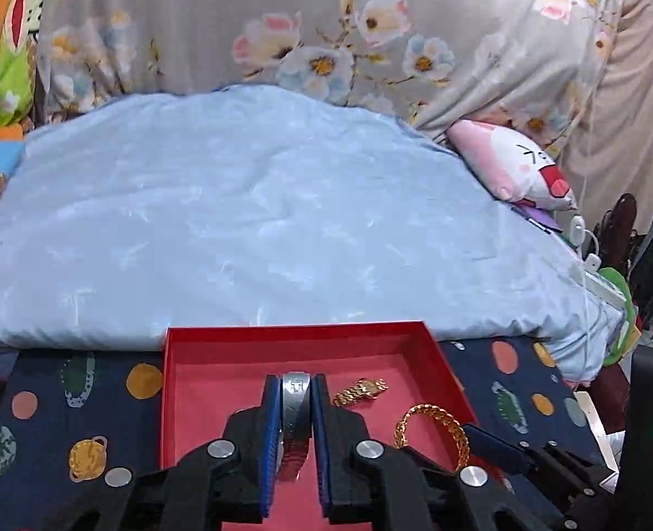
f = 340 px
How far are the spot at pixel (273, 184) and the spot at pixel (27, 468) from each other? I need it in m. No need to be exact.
~0.48 meters

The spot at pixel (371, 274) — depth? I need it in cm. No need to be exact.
~39 centimeters

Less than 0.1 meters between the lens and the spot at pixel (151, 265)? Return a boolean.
False

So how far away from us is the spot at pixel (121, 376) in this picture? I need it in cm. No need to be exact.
~24 centimeters

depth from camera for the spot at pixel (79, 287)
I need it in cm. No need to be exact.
~26 centimeters

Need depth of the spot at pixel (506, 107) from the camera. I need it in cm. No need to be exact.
~93 centimeters

